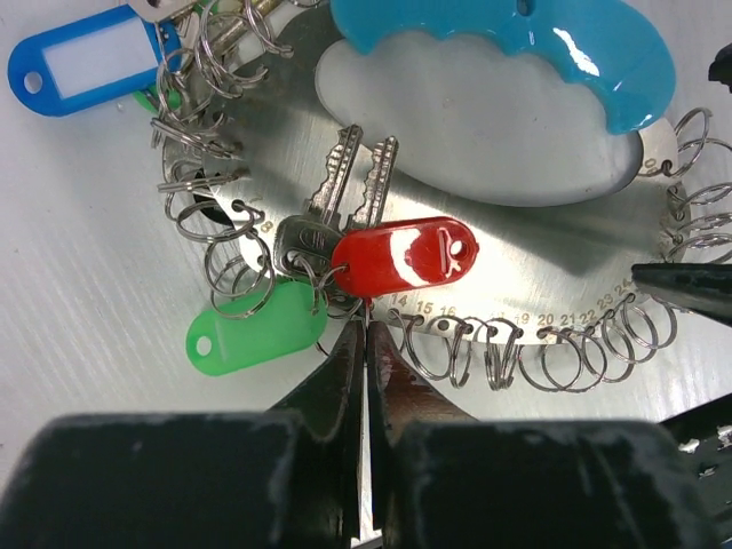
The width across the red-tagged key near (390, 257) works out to 0.9 inches.
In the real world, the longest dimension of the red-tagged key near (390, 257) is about 1.7 inches.
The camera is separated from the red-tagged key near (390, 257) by 5.6 inches.
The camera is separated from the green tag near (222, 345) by 5.6 inches.
